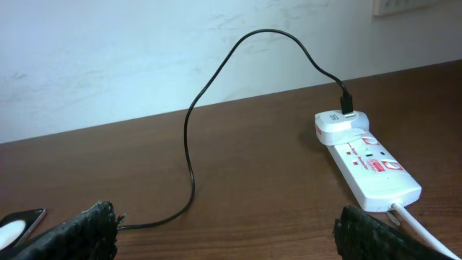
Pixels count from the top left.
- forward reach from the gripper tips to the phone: 0.192 m
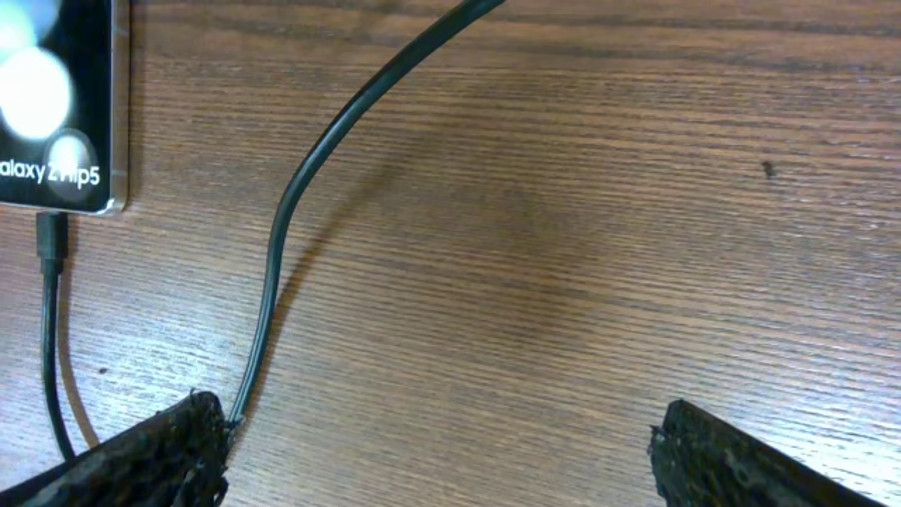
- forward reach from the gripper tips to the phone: 0.121 m
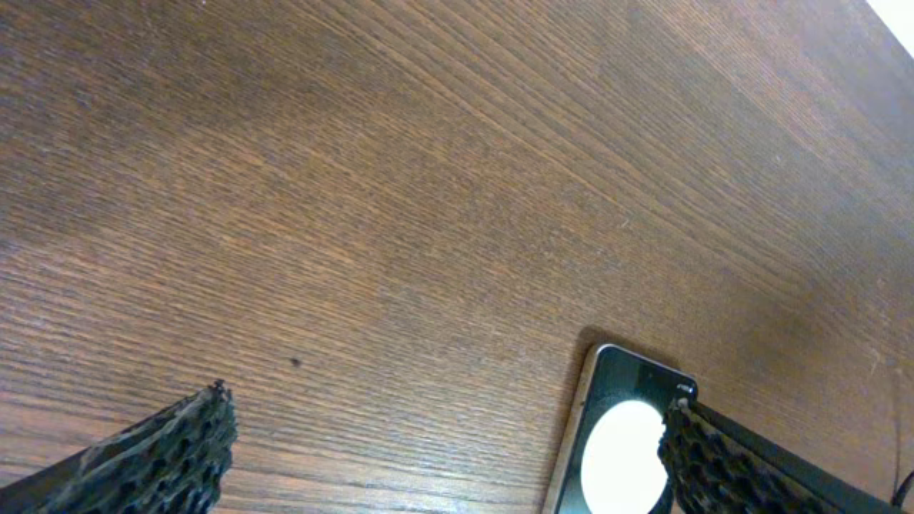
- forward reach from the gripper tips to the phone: 0.072 m
